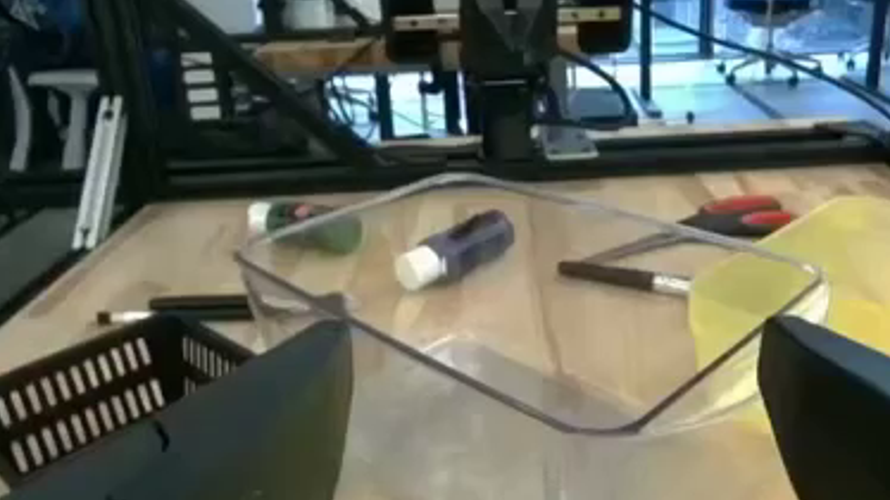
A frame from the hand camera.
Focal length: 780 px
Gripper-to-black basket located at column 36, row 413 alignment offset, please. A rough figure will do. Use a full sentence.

In the wrist camera view, aligning the jaws with the black basket takes a move of 235 millimetres left and 157 millimetres down.

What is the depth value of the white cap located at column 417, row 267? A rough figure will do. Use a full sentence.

The range from the camera to the white cap located at column 417, row 267 is 539 millimetres.

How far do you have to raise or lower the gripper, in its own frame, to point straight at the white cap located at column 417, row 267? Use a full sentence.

The TCP, moving up or down in the end effector's frame to center on the white cap located at column 417, row 267, needs to go 158 millimetres down.

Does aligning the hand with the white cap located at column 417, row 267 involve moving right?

no

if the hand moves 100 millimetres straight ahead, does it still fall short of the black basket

yes

